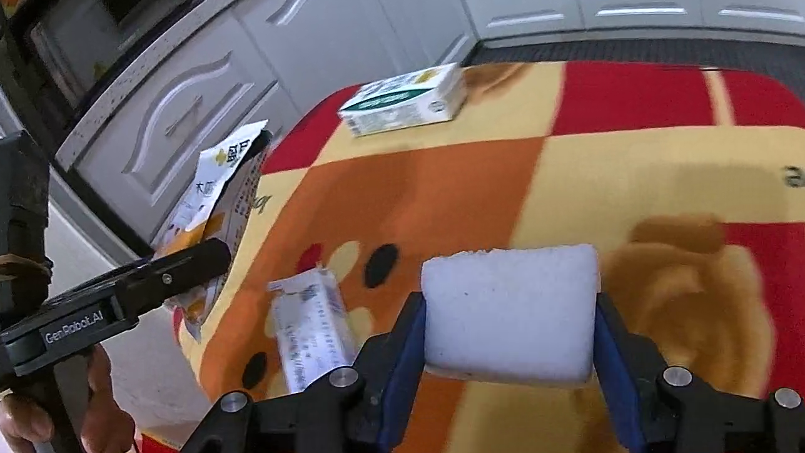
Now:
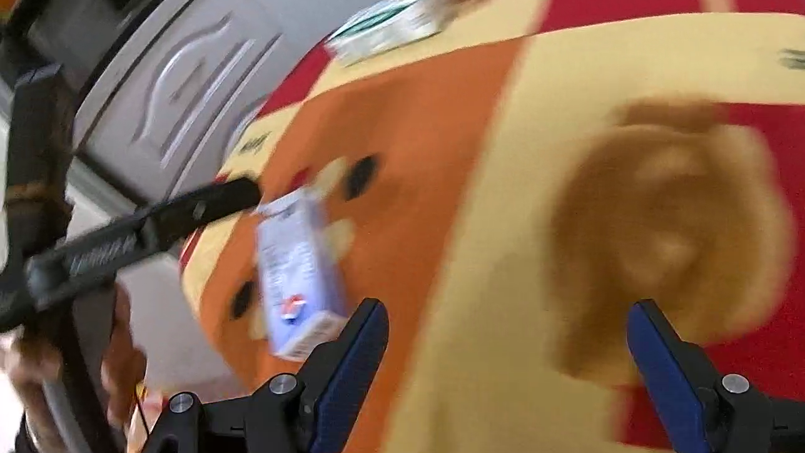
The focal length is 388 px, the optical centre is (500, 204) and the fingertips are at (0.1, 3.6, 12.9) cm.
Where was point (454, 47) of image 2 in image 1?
[471, 139]
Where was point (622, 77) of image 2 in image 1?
[634, 191]
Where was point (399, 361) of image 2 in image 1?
[436, 451]
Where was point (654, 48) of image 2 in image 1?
[663, 162]
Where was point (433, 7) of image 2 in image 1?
[450, 92]
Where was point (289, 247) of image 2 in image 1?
[311, 332]
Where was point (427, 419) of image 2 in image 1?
out of view
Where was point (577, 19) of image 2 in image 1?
[592, 124]
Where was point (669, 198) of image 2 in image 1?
[675, 315]
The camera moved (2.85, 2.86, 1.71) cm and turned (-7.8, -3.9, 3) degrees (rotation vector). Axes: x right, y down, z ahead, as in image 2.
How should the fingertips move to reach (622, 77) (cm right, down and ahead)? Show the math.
Match in image 1: (634, 191)
Lens distortion: too large to triangulate
Depth ≈ 19.9 cm
Right of the camera ≈ 6.8 cm
Down from the camera ≈ -7.0 cm
Offset = (right, down, depth) − fingertips = (6.8, -7.0, 19.9) − (0.1, 3.6, 12.9) = (6.7, -10.6, 7.0) cm
Between the fingers? no
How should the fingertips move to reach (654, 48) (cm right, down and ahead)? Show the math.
Match in image 1: (663, 162)
Lens distortion: too large to triangulate
Depth ≈ 20.2 cm
Right of the camera ≈ 9.1 cm
Down from the camera ≈ -9.2 cm
Offset = (right, down, depth) − fingertips = (9.1, -9.2, 20.2) − (0.1, 3.6, 12.9) = (9.0, -12.8, 7.3) cm
Between the fingers? no
